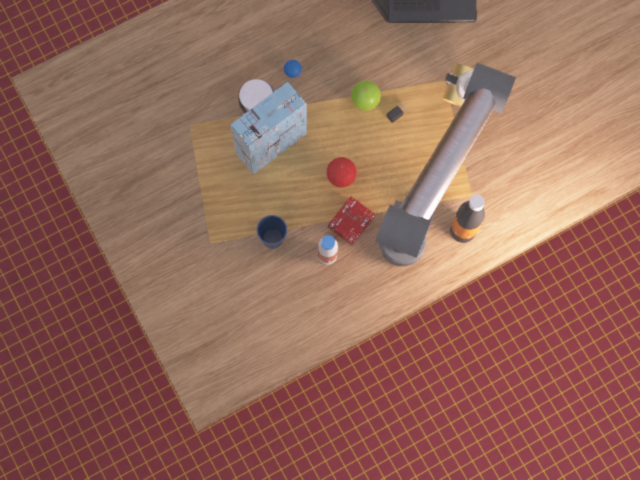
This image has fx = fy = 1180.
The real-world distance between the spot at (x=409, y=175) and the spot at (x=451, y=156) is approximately 0.38 meters.
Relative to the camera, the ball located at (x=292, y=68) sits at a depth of 2.73 meters.
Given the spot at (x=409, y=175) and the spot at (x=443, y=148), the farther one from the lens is the spot at (x=409, y=175).
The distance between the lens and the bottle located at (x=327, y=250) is 2.55 meters.
